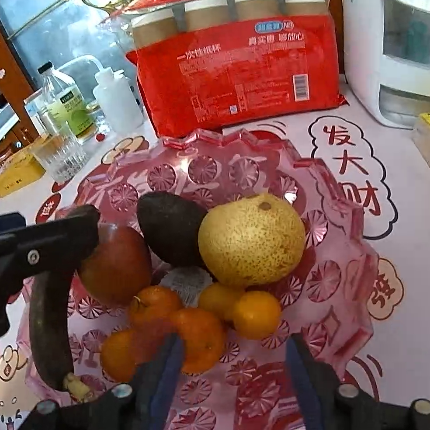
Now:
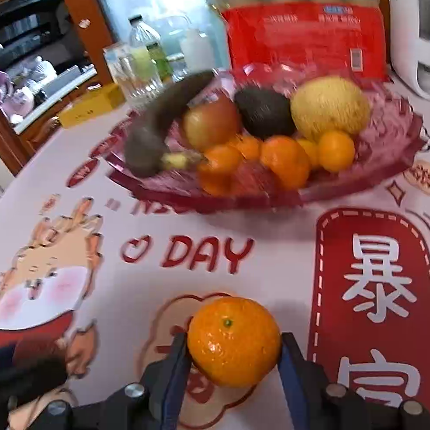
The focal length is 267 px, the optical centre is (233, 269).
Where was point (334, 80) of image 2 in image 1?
[249, 212]
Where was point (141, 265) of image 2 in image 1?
hidden
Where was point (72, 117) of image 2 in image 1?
[3, 187]
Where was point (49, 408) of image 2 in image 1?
on the gripper
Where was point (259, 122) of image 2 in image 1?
[167, 253]
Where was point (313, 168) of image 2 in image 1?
[232, 324]
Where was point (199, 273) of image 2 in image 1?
out of view
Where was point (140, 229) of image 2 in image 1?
hidden
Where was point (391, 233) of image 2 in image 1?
hidden
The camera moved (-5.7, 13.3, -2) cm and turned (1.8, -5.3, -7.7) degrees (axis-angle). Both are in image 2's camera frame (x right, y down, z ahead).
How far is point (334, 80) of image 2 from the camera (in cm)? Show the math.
In image 1: (249, 212)
Lens distortion: too large to triangulate
Estimated depth ≈ 17.0 cm
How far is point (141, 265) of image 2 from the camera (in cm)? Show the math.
In image 1: hidden, so can't triangulate
Estimated depth ≈ 21.0 cm
